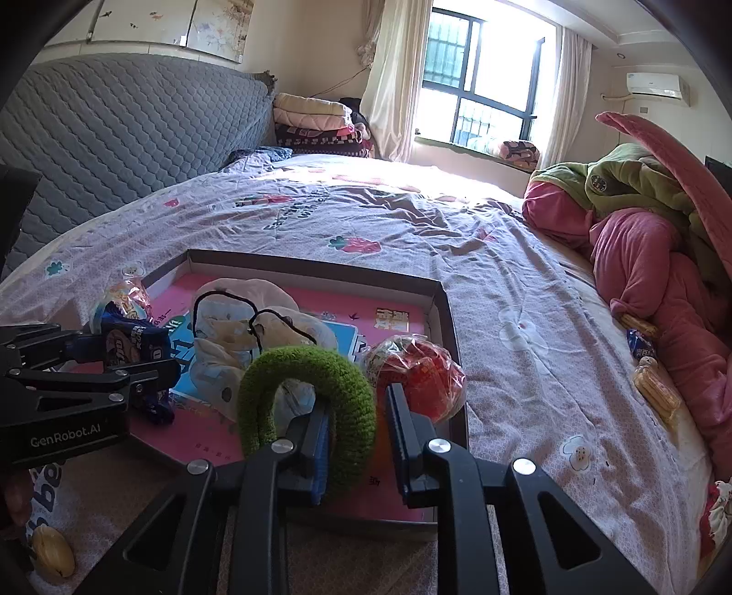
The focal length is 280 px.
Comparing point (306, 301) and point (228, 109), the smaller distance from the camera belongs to point (306, 301).
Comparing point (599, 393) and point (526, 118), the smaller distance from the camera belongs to point (599, 393).
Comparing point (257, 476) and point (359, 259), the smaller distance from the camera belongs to point (257, 476).
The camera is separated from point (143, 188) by 24.8 inches.
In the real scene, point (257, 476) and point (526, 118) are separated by 155.4 inches, point to point.
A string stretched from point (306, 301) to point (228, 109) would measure 52.6 inches.
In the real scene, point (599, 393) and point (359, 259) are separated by 13.0 inches, point to point.
